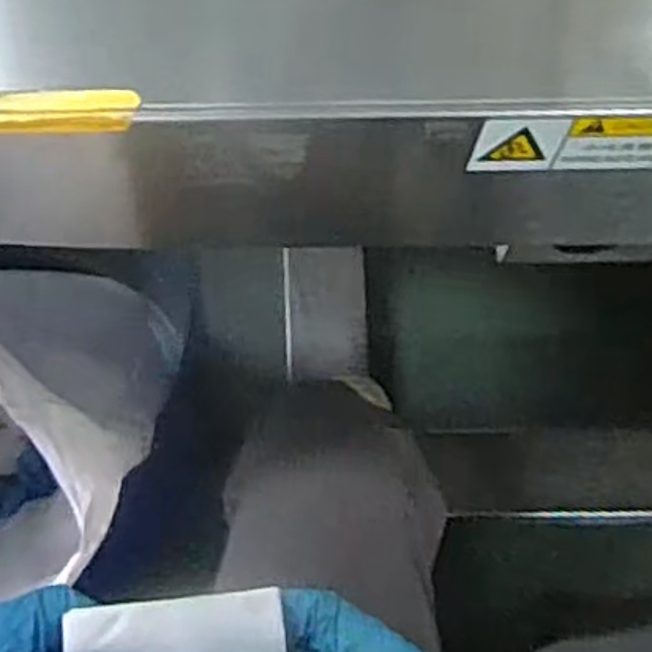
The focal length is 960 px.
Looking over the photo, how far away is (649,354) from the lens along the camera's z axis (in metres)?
1.358

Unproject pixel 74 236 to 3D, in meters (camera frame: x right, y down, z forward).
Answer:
(-0.199, -0.071, 0.746)

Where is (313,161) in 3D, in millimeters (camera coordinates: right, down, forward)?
(-18, -202, 1182)

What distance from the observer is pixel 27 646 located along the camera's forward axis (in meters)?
0.375

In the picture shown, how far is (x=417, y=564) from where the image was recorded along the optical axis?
0.650m

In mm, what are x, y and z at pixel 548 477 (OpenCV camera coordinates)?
(309, 212, 1406)

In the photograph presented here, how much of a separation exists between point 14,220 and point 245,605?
1.422 ft

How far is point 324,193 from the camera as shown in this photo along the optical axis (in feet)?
3.947

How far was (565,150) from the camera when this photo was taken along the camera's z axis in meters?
0.509

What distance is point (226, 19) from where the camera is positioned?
966mm

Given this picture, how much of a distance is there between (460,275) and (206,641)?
1039 mm

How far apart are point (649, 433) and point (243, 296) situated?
0.598 meters

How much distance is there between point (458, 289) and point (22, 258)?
670 millimetres

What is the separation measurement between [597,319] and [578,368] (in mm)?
73

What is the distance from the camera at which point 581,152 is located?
1.677 feet

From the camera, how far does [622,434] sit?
137.8 cm

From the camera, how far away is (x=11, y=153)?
709 mm
